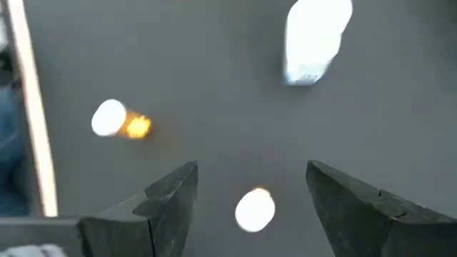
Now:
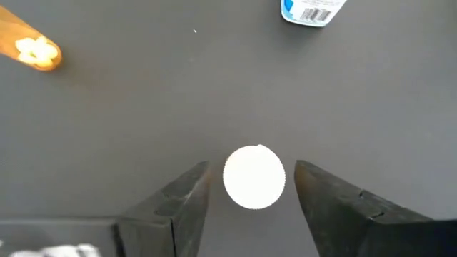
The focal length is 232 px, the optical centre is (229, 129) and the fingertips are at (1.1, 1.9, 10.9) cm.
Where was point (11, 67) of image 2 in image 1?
[118, 140]
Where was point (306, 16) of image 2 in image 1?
[303, 78]
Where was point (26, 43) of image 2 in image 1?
[134, 122]
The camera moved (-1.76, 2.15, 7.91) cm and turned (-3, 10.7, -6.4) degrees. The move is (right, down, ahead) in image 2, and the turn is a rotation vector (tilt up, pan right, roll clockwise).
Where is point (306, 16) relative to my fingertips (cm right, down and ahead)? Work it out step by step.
In image 1: (303, 78)
Lens distortion: small
Corrected for the turn = (303, 78) rotated by (3, -10.7, 6.4) degrees = (264, 74)
Shift in y = 74 - 16 = 58 px
Pixels from centre = 74 - 129 = -55 px
Depth = (focal length · move down - pixels from centre · move ahead) / shift = (232 · 2.15 - (-55) · 7.91) / 58 = (498.8 - (-435.05)) / 58 = 933.85 / 58 = 16.1 cm
Right of the camera ≈ 5.4 cm
Down from the camera ≈ -8.0 cm
From the fingertips = (right, down, depth) - fingertips = (5.4, -8.0, 16.1) - (1.1, 1.9, 10.9) = (4.3, -9.9, 5.2) cm
Would the fingertips close on that exact spot? no
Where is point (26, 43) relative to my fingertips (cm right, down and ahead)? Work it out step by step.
In image 1: (134, 122)
Lens distortion: small
Corrected for the turn = (134, 122) rotated by (3, -10.7, 6.4) degrees = (80, 94)
Shift in x = 80 - 26 = 54 px
Pixels from centre = 80 - 229 = -149 px
Depth = (focal length · move right - pixels from centre · move ahead) / shift = (232 · (-1.76) - (-149) · 7.91) / 54 = (-408.32 - (-1178.59)) / 54 = 770.27 / 54 = 14.3 cm
Right of the camera ≈ -12.7 cm
Down from the camera ≈ -5.4 cm
From the fingertips = (right, down, depth) - fingertips = (-12.7, -5.4, 14.3) - (1.1, 1.9, 10.9) = (-13.8, -7.3, 3.4) cm
Would the fingertips close on that exact spot? no
